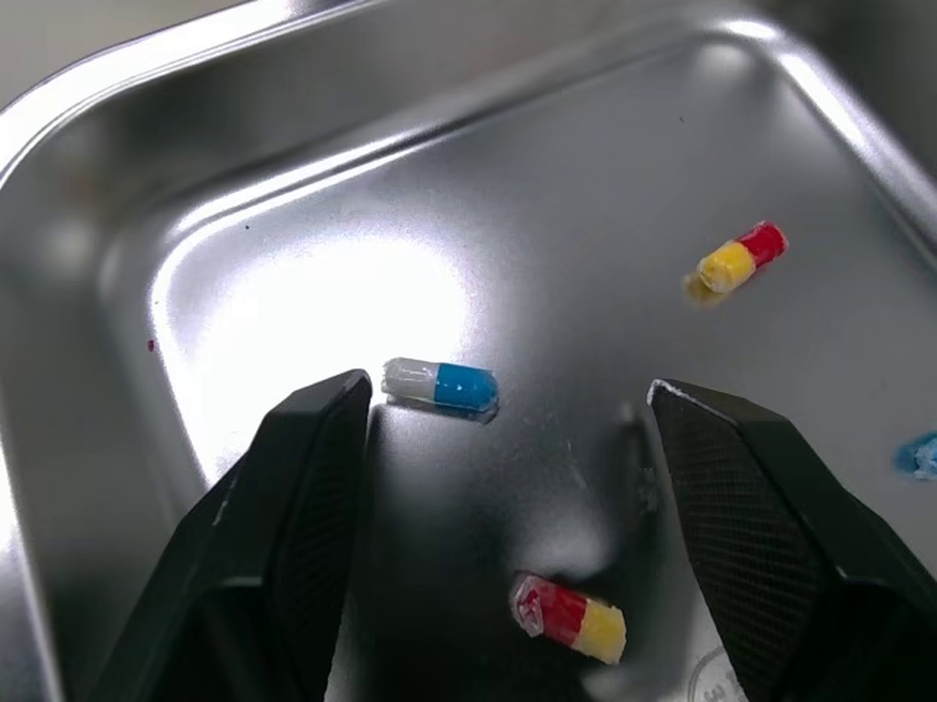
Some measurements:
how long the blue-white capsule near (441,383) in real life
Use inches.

approximately 0.9 inches

